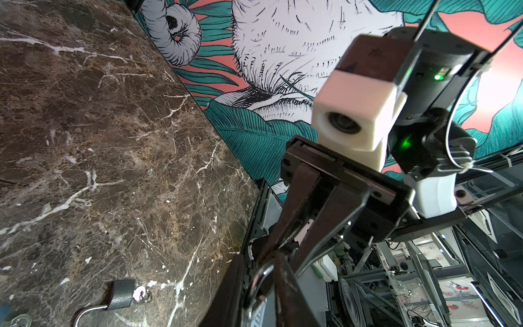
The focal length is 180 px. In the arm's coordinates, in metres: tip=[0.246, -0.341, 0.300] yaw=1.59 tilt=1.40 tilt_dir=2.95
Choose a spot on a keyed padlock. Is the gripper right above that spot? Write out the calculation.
Keyed padlock: at (124, 293)
Going straight down, the gripper lands: below the picture
Error right in the picture ≈ 0.044 m
Error up in the picture ≈ 0.039 m
Picture right, in the arm's axes = (cos(yaw), sin(yaw)) = (cos(1.59), sin(1.59)) = (-0.019, 1.000)
Picture up, in the arm's axes = (-sin(yaw), cos(yaw)) = (-1.000, -0.019)
Move = error right · picture right + error up · picture up = 0.044 · (-0.019, 1.000) + 0.039 · (-1.000, -0.019) = (-0.040, 0.043) m
New position = tip + move = (0.246, -0.341) + (-0.040, 0.043) = (0.206, -0.298) m
Distance to move = √((-0.040)² + 0.043²) = 0.059 m
Lined up (within 0.02 m)? 0.059 ≥ 0.02, so no
